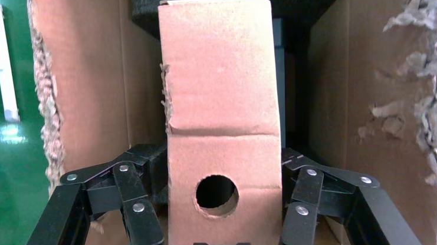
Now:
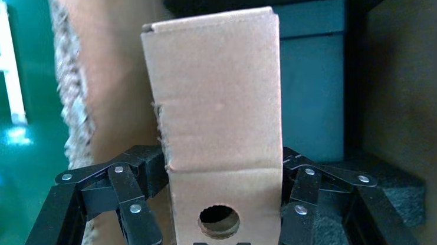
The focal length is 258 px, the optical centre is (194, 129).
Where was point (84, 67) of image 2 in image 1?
[55, 75]
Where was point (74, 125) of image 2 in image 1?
[47, 116]
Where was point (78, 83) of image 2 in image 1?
[50, 86]
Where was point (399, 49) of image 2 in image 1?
[326, 62]
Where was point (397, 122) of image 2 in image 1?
[326, 122]
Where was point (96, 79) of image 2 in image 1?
[65, 83]
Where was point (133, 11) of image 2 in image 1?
[101, 29]
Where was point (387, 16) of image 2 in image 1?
[320, 34]
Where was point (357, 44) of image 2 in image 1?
[305, 55]
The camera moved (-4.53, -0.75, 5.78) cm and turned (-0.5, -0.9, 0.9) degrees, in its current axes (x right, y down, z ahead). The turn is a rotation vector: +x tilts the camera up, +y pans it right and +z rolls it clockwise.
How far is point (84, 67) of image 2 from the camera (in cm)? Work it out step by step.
Match in image 1: (55, 75)
Lens distortion: small
Without the rotation = (55, 75) rotated by (0.5, 0.9, -0.9) degrees = (59, 75)
Parallax in x = 59 - 84 = -25 px
Pixels from centre = 59 - 194 = -135 px
Depth = (focal length · move right - pixels from centre · move ahead) / parallax = (258 · (-4.53) - (-135) · 5.78) / (-25) = (-1168.74 - (-780.3)) / (-25) = -388.44 / (-25) = 15.5 cm
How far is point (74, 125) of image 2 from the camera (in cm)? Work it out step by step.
Match in image 1: (47, 116)
Lens distortion: small
Without the rotation = (47, 116) rotated by (0.5, 0.9, -0.9) degrees = (52, 116)
Parallax in x = 52 - 74 = -22 px
Pixels from centre = 52 - 194 = -142 px
Depth = (focal length · move right - pixels from centre · move ahead) / parallax = (258 · (-4.53) - (-142) · 5.78) / (-22) = (-1168.74 - (-820.76)) / (-22) = -347.98 / (-22) = 15.8 cm
